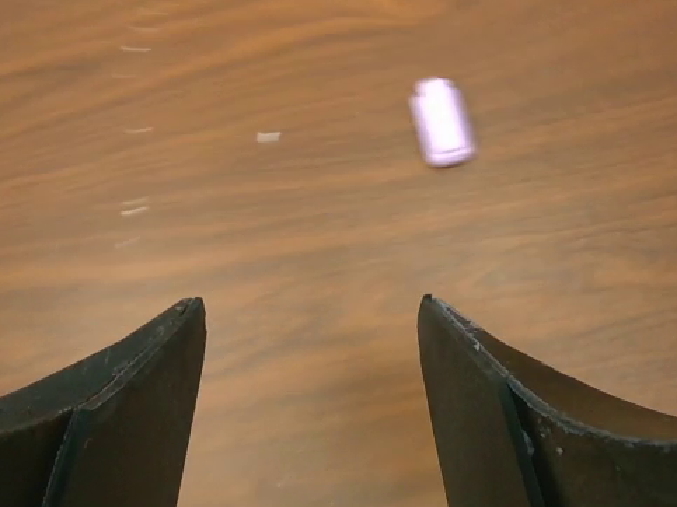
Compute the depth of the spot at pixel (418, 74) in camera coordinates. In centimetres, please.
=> 31.8 centimetres
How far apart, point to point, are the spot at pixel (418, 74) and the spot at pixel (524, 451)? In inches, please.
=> 10.9 inches
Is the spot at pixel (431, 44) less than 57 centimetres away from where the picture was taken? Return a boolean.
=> true
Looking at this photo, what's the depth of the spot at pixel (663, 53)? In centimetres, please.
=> 30.0 centimetres
